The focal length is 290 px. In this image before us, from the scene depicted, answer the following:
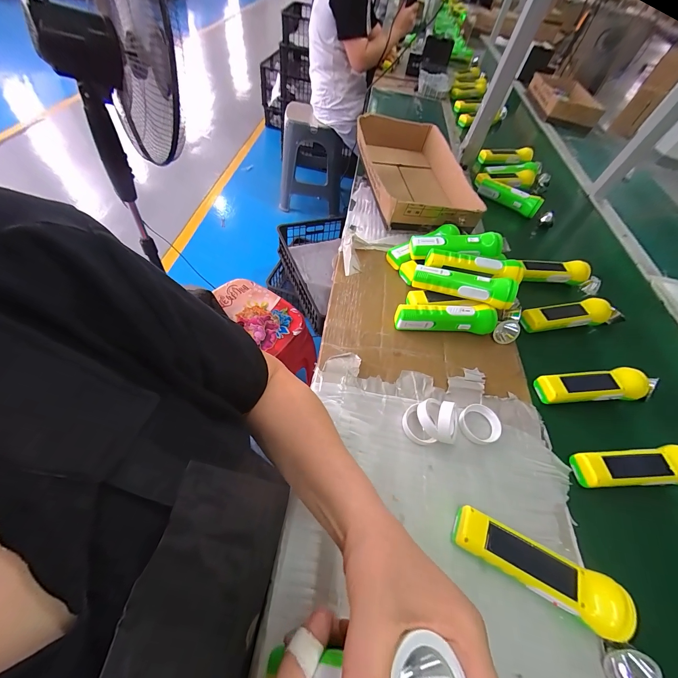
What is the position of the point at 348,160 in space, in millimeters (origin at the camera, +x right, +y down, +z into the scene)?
(51, -969, 1597)

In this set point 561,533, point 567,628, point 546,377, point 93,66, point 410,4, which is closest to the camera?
point 567,628

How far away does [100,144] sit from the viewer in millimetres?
627

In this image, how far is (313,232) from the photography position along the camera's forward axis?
4.490 feet

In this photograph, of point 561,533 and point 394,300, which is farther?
point 394,300

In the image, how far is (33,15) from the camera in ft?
1.375

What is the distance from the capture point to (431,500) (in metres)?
0.351

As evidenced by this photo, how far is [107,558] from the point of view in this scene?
0.139 m

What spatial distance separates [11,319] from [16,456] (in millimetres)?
57

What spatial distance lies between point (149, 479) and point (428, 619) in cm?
16.6

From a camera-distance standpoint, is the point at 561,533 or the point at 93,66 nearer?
the point at 561,533

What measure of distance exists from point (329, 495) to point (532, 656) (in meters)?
0.260

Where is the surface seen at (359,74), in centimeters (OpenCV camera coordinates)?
(6.5, -82.4, 91.7)

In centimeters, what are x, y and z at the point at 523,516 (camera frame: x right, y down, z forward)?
(21.6, 20.9, 34.6)

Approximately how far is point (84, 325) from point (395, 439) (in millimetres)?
343

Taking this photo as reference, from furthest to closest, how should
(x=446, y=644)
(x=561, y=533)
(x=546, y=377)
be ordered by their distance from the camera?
(x=546, y=377), (x=561, y=533), (x=446, y=644)

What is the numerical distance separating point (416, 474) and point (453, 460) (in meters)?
0.055

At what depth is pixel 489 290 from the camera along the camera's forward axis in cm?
45.1

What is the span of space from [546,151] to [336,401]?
1.073 m

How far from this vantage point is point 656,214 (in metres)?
0.700

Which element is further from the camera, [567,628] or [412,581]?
[567,628]

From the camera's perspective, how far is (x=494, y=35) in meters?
0.932

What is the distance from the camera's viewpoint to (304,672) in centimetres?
17.7
